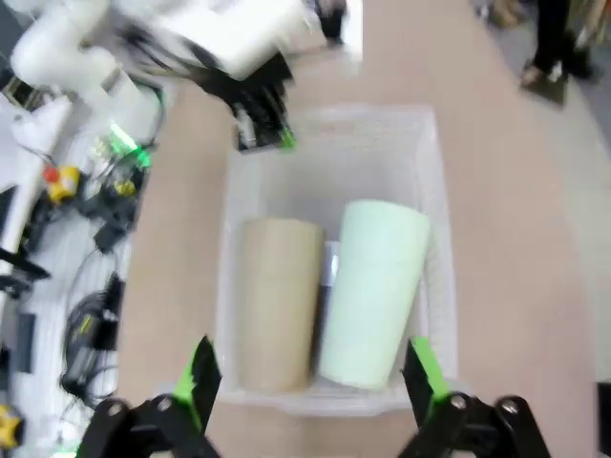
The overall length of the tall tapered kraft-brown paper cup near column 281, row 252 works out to 150 millimetres.
